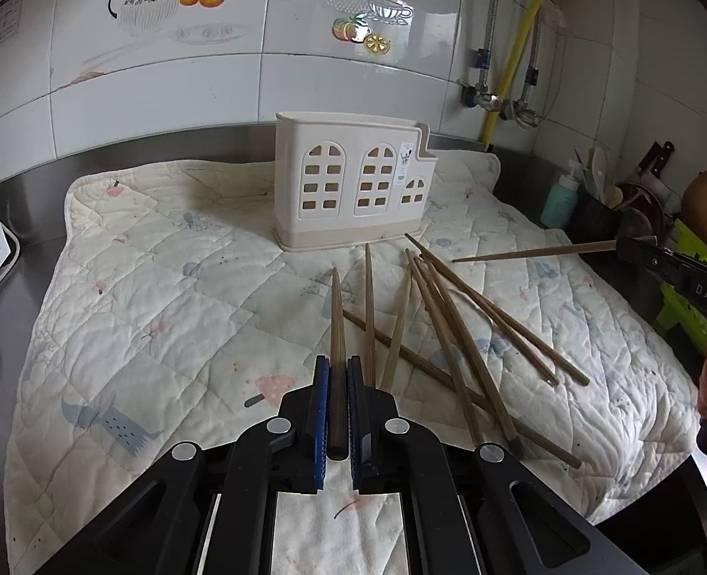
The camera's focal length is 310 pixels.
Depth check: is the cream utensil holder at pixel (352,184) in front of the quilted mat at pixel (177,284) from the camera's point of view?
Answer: No.
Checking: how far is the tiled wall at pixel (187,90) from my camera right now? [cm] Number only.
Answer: 31.3
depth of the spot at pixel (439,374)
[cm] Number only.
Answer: 21.8
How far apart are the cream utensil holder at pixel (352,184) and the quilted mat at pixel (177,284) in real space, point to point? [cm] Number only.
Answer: 20.2
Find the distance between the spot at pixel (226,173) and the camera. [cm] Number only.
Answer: 37.8
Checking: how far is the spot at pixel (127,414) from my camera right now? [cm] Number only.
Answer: 15.0
